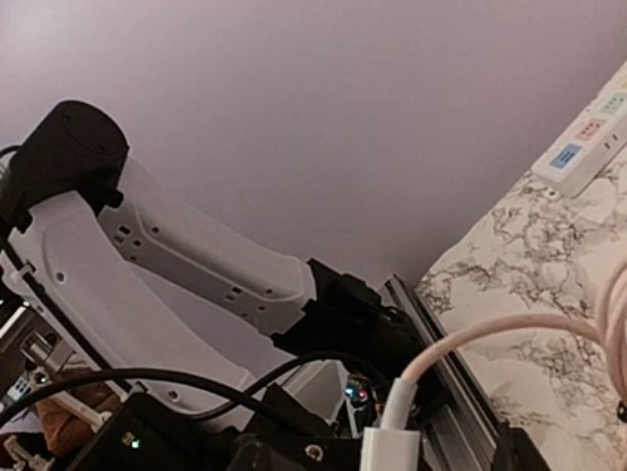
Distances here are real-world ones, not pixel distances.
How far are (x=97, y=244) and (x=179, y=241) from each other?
0.277ft

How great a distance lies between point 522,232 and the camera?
52.1 centimetres

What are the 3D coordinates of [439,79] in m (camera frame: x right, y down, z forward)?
(0.171, -0.214, 0.668)

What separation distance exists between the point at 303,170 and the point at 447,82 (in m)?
0.23

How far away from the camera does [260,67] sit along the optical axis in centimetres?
66.0

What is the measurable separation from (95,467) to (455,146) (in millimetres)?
612

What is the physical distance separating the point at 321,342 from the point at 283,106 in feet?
1.13

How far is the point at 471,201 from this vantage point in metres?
0.71

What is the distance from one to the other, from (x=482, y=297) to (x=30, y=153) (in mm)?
423

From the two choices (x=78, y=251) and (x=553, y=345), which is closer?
(x=78, y=251)

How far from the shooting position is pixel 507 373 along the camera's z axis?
384 millimetres

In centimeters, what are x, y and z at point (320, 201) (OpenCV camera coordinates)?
(0.9, -4.7, 70.4)

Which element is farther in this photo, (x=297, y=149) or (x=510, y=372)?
(x=297, y=149)

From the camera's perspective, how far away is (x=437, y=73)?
666 mm

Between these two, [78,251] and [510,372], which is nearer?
[78,251]

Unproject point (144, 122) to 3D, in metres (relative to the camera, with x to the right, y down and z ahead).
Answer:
(-0.235, -0.153, 0.673)

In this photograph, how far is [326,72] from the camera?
0.66 m

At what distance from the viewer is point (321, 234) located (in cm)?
71.5

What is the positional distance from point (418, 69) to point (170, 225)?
0.44 m

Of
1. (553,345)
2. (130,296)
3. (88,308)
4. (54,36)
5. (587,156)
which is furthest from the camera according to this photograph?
(54,36)

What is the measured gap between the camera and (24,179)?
0.27 metres

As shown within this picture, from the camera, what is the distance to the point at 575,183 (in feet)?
1.54

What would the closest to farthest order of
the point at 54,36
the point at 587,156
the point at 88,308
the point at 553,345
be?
the point at 88,308
the point at 553,345
the point at 587,156
the point at 54,36
